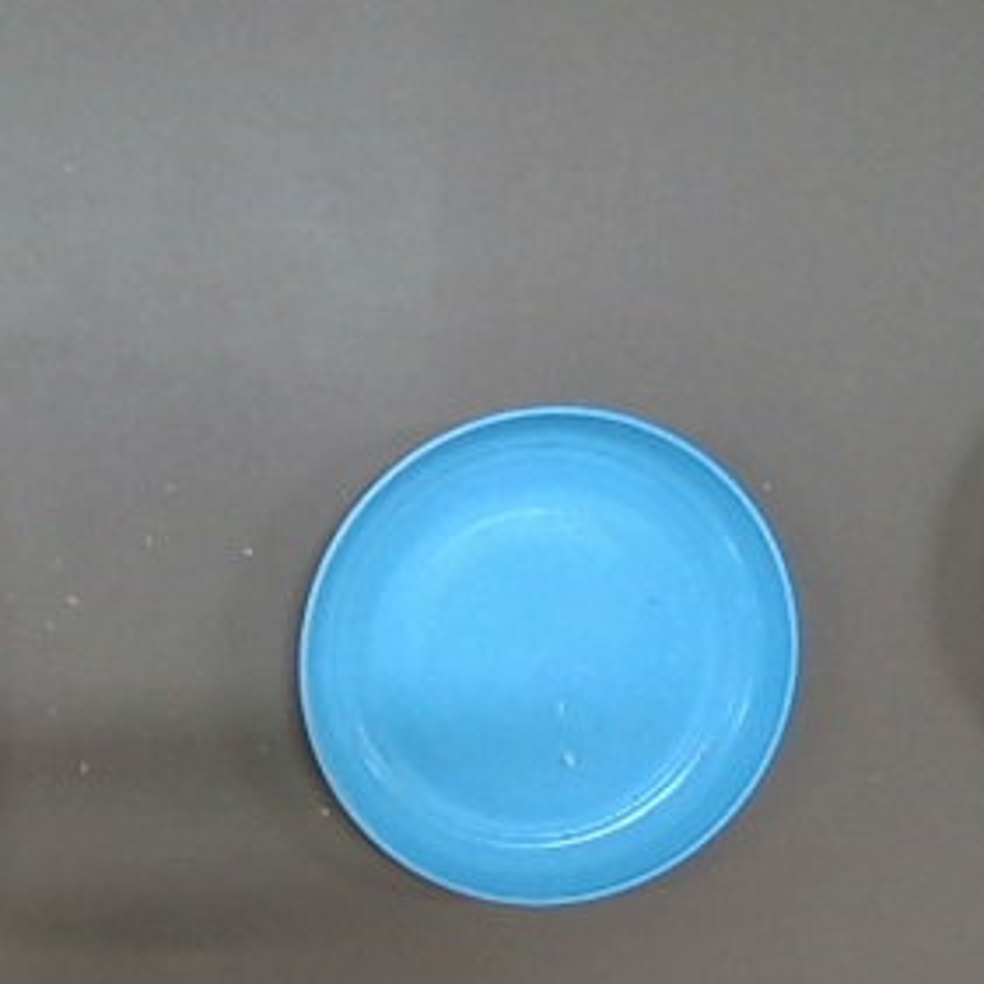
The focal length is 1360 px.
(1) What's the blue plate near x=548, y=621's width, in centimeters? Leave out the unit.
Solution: 19.8
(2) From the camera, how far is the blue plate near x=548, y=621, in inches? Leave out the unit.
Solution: 21.6
